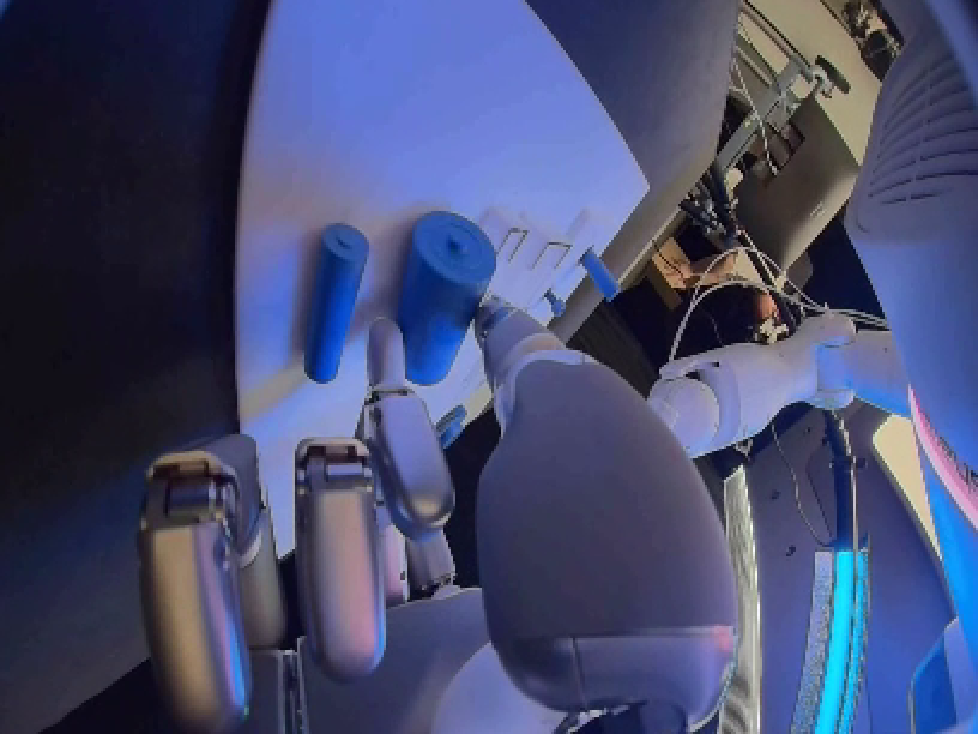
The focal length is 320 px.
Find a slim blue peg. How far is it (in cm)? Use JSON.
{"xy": [334, 301], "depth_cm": 9.2}
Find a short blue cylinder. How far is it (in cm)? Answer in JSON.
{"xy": [439, 296], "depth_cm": 10.7}
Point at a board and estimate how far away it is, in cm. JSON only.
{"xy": [399, 99], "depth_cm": 7.2}
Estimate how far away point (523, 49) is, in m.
0.081
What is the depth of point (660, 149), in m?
0.241
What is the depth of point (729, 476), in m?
2.429
